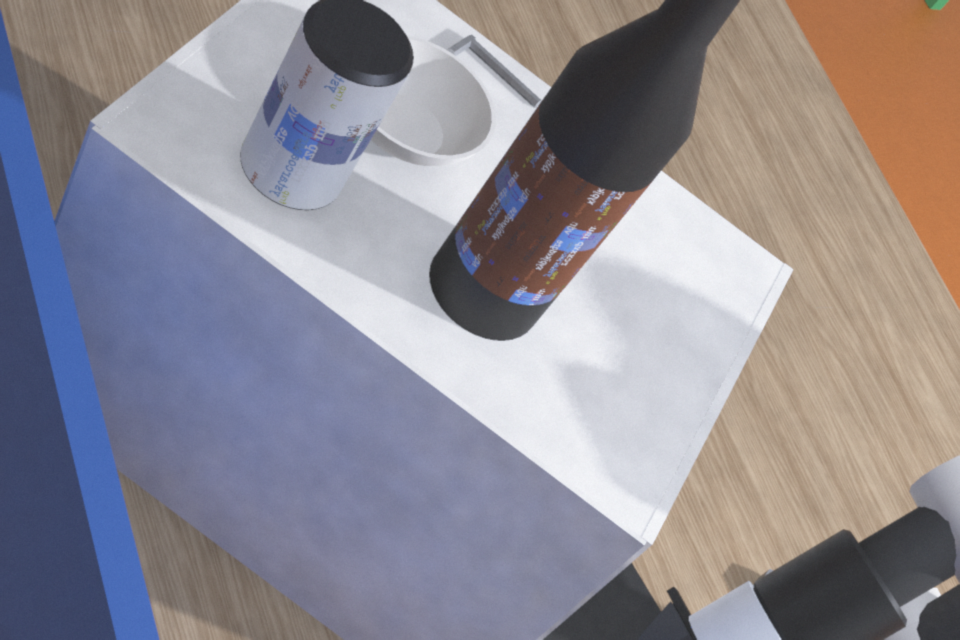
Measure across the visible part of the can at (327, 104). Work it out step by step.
True size ≈ 6.4 cm
Endpoints: (274, 78), (376, 129)
Size in pixels = √((376 − 274)² + (129 − 78)²) = 114 px
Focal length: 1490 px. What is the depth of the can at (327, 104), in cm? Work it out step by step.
Depth = focal length × true size ÷ size in pixels = 1490 × 6.4 ÷ 114 = 83.6 cm
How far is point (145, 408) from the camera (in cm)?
101.6
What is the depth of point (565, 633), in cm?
116.5
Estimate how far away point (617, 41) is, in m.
0.77
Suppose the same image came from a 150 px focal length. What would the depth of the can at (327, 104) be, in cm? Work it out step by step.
Depth = focal length × true size ÷ size in pixels = 150 × 6.4 ÷ 114 = 8.4 cm
